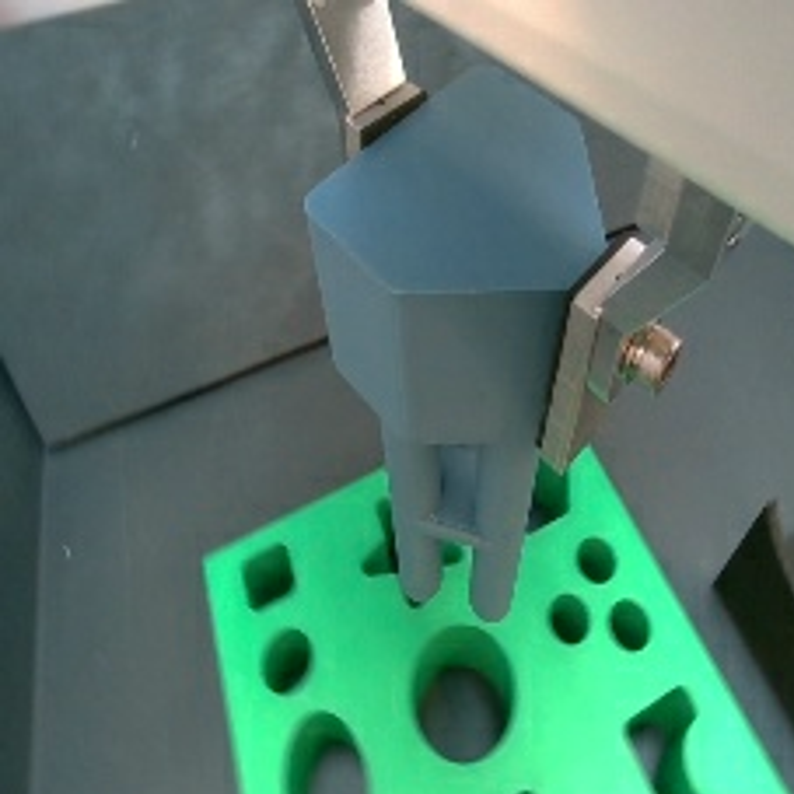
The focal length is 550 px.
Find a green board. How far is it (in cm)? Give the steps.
Position in the image: (610, 753)
Edge pixels: (229, 712), (717, 672)
Apparent size = sqrt((717 - 229)^2 + (712 - 672)^2) = 490 px
Real size ≈ 24.6 cm
Depth = focal length * real size / apparent size = 550 * 24.6 / 490 = 27.6 cm
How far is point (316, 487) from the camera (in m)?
0.39
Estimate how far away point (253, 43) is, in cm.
39.9
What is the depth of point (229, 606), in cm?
29.7
